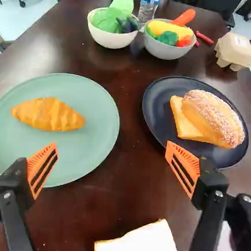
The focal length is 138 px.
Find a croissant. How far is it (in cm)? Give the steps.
Pixel: (48, 115)
Edges: (11, 114), (80, 114)
Apparent size = 80 - 11 = 69 px
Actual size ≈ 13.2 cm
Depth = focal length · actual size / apparent size = 138 · 13.2 / 69 = 26.4 cm
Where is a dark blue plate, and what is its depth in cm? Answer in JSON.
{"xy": [156, 117], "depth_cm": 32.1}
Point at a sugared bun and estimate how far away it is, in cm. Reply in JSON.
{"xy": [213, 119], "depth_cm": 25.6}
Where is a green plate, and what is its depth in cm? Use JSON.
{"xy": [77, 163], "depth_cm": 24.6}
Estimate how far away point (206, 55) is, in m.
0.503
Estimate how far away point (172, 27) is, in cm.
42.1
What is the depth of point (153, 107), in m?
0.334
